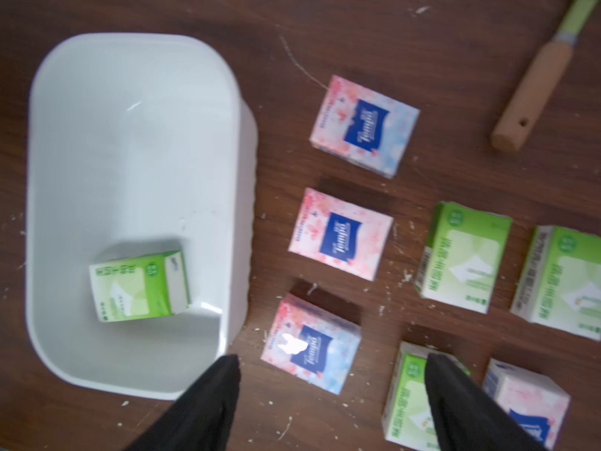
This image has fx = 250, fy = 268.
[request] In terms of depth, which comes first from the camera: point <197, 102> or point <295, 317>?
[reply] Point <295, 317>
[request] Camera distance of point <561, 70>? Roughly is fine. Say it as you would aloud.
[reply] One hundred eighty-six millimetres
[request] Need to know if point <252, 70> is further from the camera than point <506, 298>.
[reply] Yes
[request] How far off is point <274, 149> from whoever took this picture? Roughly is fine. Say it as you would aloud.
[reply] Two hundred forty millimetres
